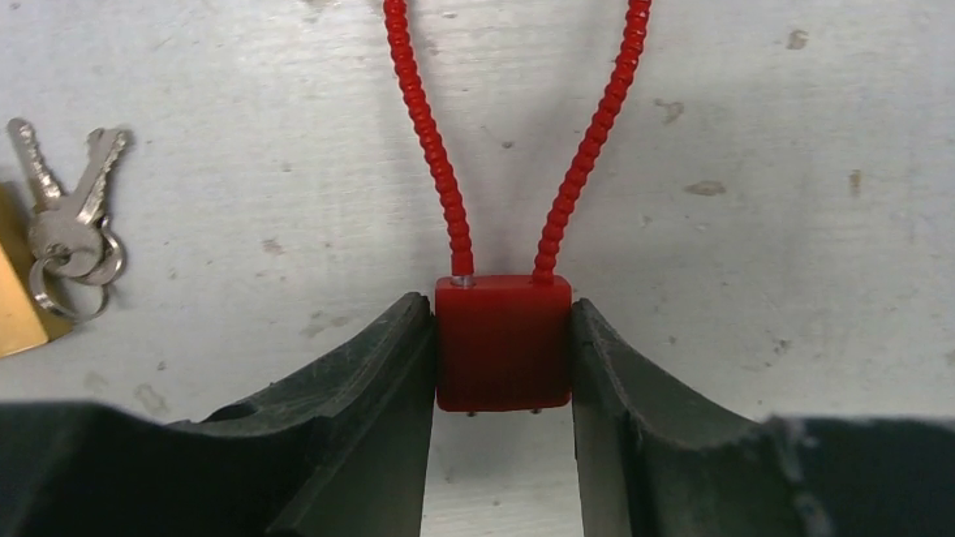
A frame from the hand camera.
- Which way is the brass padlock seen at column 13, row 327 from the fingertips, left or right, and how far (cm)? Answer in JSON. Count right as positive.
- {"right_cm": -13.1}
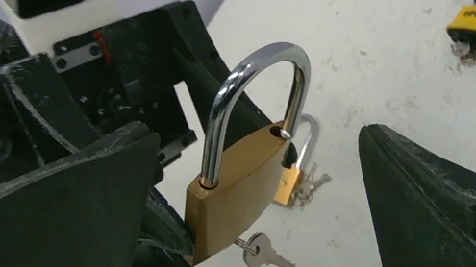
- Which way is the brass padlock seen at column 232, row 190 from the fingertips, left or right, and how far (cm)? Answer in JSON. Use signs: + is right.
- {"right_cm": -1.1}
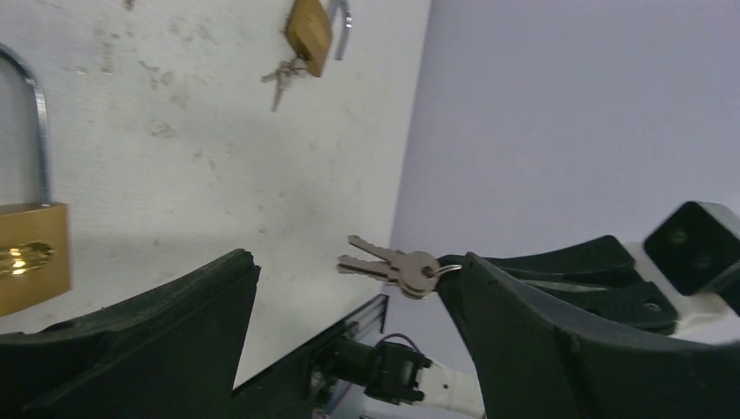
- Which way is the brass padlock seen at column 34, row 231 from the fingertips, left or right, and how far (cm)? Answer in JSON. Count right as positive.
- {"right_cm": -14.6}
